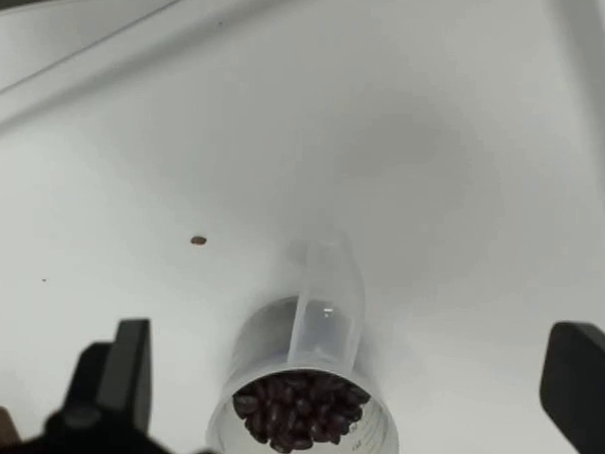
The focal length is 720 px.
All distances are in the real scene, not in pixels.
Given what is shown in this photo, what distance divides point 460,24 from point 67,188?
20.8cm

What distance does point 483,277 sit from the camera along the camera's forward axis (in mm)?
396

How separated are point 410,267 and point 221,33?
0.509 ft

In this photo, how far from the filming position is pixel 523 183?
0.377 metres

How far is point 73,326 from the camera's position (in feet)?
1.314

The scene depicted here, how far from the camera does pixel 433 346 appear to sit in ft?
1.347

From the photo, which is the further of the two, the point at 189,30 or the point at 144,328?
the point at 189,30

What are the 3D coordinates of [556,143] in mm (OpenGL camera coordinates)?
(120, 39, -370)

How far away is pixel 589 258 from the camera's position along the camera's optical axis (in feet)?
1.287

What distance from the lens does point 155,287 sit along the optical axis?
393 millimetres

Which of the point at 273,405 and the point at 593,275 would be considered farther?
the point at 593,275

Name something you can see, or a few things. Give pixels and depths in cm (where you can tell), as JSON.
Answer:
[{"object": "jar", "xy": [258, 343]}, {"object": "loose bean", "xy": [198, 242], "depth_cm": 38.5}, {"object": "tray", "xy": [49, 224], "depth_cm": 37.8}]

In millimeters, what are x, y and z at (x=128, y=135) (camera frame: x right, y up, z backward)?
(-88, 47, -363)

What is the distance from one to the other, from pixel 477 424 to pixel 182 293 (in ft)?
0.613

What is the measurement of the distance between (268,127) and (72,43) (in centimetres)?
10.4

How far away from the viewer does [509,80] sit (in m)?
0.359

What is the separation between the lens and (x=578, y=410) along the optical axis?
151 mm

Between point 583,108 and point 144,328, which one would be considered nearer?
point 144,328
